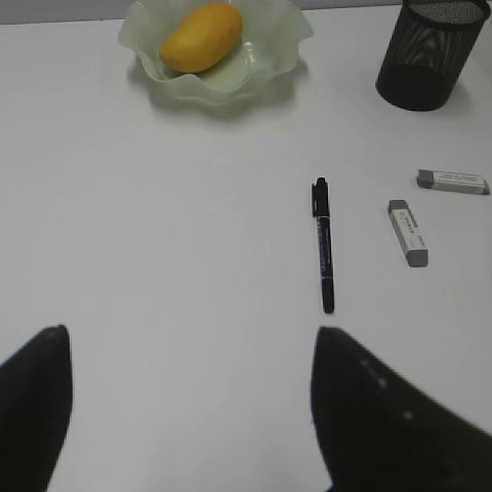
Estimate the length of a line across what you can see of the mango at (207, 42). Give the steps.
True span ≈ 6.0 cm
Edges: (182, 20), (223, 56)
Span in pixels = √((223 − 182)² + (56 − 20)²) = 55 px
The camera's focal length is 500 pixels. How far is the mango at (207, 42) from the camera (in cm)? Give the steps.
Depth = focal length × true span / span in pixels = 500 × 6.0 / 55 = 54.5 cm
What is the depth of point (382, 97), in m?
0.565
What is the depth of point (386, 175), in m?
0.489
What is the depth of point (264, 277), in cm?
41.5
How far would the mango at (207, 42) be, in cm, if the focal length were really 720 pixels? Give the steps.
Depth = focal length × true span / span in pixels = 720 × 6.0 / 55 = 78.5 cm
